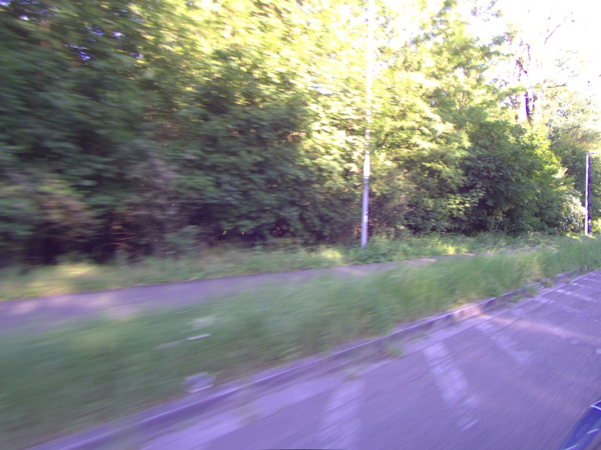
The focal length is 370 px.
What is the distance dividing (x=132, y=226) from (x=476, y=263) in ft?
27.0

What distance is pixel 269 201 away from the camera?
10.2m

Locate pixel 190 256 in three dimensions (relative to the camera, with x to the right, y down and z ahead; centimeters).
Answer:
(-247, 69, 841)

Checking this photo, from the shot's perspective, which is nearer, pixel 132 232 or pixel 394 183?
pixel 132 232

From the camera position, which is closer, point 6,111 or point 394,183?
point 6,111

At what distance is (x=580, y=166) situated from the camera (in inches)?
1628

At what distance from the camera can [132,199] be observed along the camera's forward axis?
7.80 metres

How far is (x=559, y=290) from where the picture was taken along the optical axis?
859 centimetres

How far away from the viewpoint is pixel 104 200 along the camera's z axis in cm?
745

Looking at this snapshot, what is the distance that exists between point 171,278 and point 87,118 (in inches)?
136

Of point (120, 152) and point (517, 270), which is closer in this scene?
point (120, 152)

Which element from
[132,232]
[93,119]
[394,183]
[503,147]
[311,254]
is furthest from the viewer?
[503,147]

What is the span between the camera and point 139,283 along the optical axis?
23.0ft

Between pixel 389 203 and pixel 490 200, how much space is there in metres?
6.57

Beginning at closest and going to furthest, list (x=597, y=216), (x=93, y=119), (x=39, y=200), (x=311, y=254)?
(x=39, y=200)
(x=93, y=119)
(x=311, y=254)
(x=597, y=216)

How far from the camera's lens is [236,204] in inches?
383

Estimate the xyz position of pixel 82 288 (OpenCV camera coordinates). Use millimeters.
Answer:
(-3734, 1055, 6413)

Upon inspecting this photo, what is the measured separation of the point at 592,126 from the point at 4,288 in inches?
2239

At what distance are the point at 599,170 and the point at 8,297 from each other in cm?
5733

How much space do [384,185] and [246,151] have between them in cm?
613

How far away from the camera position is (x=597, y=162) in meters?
42.6

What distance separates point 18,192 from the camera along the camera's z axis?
23.0 feet

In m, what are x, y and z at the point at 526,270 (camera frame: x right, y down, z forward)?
(5.61, 1.09, 9.21)
